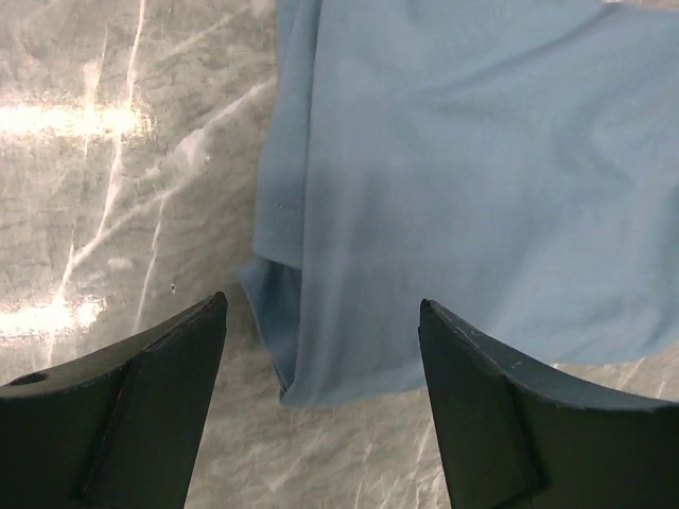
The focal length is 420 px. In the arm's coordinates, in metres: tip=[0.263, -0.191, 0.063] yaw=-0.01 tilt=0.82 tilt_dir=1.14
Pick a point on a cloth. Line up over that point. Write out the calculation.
Cloth: pixel (472, 156)
Where the gripper would land: (287, 282)
Error right in the picture ≈ 0.090 m
Error up in the picture ≈ 0.059 m
Picture right, in the arm's axes = (cos(yaw), sin(yaw)) = (cos(-0.01), sin(-0.01)) = (1.000, -0.010)
Picture up, in the arm's axes = (-sin(yaw), cos(yaw)) = (0.010, 1.000)
Move = error right * picture right + error up * picture up = 0.090 * (1.000, -0.010) + 0.059 * (0.010, 1.000) = (0.091, 0.058) m
Target = tip + move = (0.263, -0.191) + (0.091, 0.058) = (0.354, -0.133) m
Length of the move = sqrt(0.091^2 + 0.058^2) = 0.108 m
Lined up to begin with (within 0.02 m)? 0.108 >= 0.02, so no
